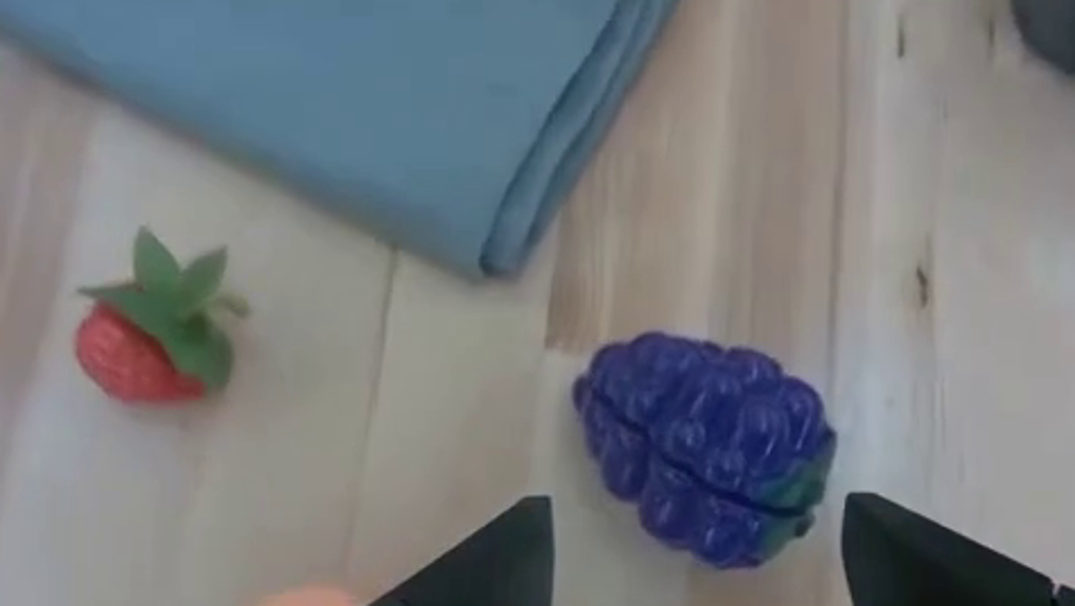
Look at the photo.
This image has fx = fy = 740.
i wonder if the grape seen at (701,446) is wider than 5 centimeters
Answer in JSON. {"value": true}
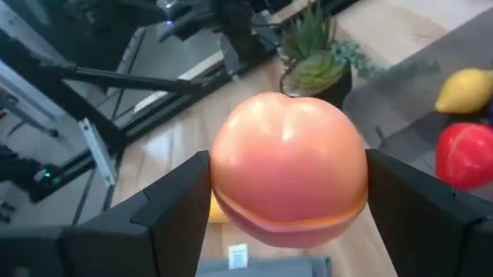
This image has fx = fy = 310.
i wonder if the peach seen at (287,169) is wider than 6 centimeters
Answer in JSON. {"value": false}
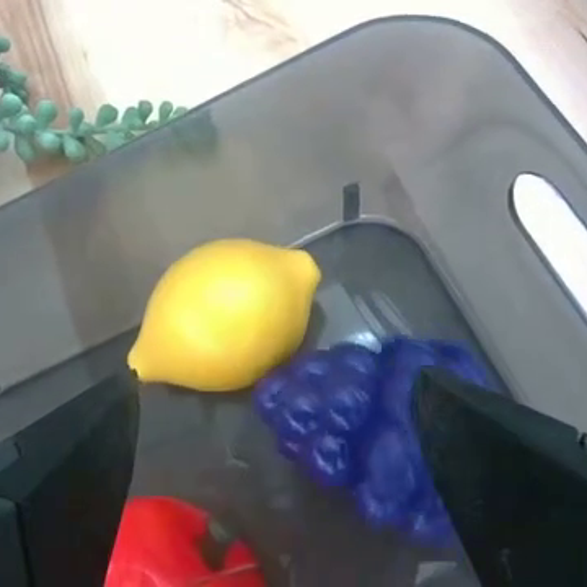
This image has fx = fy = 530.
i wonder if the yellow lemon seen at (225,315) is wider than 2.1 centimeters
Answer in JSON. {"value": true}
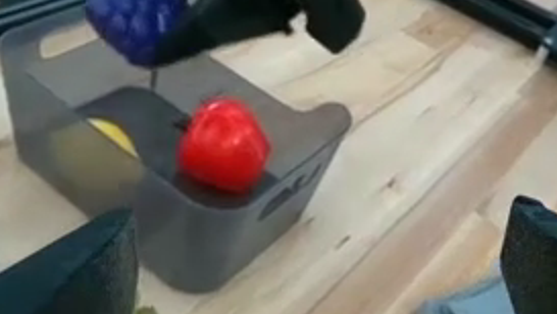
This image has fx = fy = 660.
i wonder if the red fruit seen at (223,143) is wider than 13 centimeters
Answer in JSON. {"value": false}
